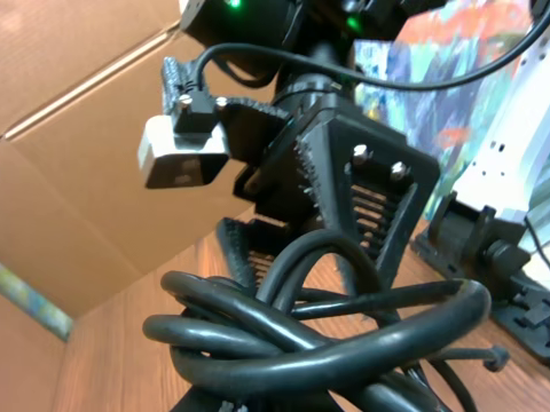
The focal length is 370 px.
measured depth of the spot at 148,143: 19 centimetres
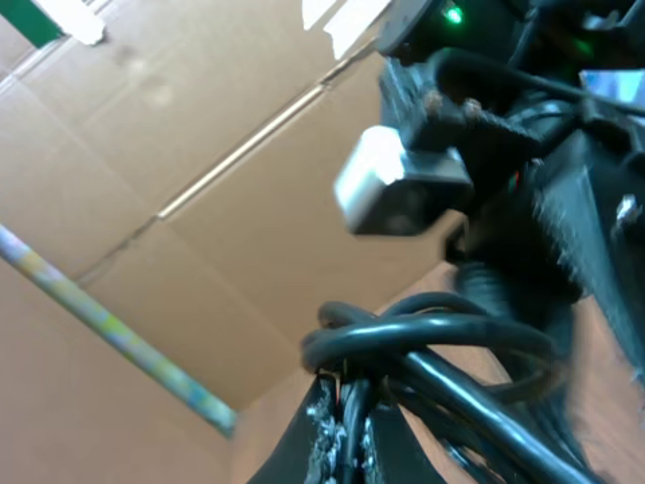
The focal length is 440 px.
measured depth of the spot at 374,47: 75 centimetres
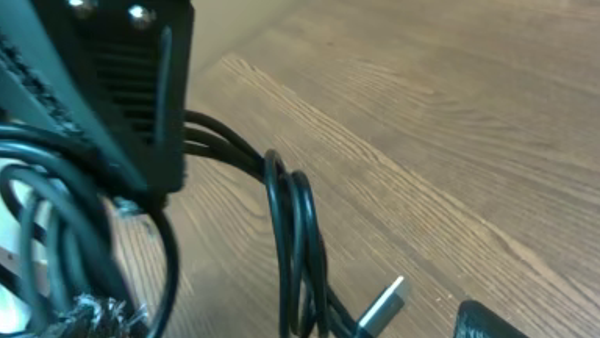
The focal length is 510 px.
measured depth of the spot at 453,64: 72 centimetres
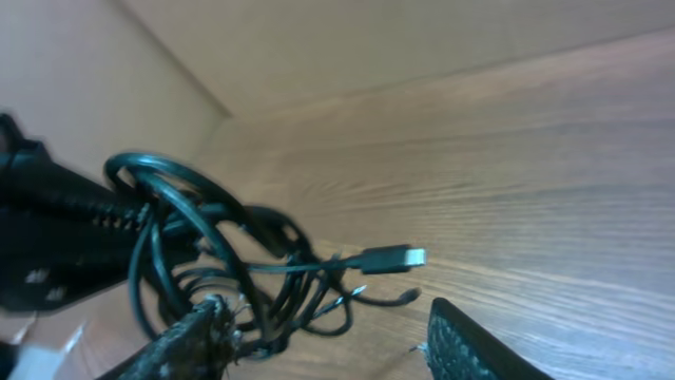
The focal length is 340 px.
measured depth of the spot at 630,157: 39 centimetres
